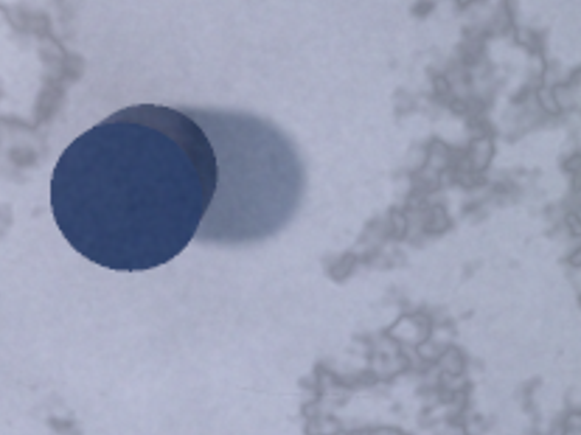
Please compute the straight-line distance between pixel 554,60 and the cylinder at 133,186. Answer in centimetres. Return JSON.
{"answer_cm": 11.7}
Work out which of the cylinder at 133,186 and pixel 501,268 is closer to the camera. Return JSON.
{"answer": "cylinder at 133,186"}
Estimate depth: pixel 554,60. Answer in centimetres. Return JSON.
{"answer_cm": 27.4}
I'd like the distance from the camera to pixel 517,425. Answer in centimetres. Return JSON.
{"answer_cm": 29.9}
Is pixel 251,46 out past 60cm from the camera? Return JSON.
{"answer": false}
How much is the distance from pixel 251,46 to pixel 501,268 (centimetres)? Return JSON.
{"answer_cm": 9.3}
